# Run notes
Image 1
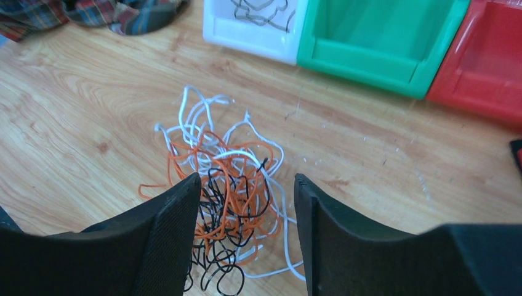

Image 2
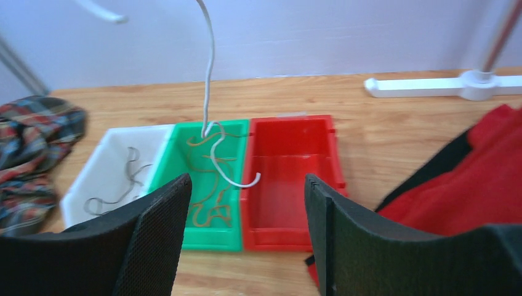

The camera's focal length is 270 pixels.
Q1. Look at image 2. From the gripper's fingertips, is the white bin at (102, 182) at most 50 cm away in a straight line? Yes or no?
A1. Yes.

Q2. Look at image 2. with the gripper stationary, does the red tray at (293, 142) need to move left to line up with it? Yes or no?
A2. Yes.

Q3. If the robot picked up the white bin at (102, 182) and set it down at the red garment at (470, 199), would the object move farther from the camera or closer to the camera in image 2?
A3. Closer.

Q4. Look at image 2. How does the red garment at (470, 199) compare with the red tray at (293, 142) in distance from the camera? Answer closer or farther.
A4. Closer.

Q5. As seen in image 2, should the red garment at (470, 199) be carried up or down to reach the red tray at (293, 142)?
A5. Up.

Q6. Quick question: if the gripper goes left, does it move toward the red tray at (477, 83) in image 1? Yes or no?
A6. No.

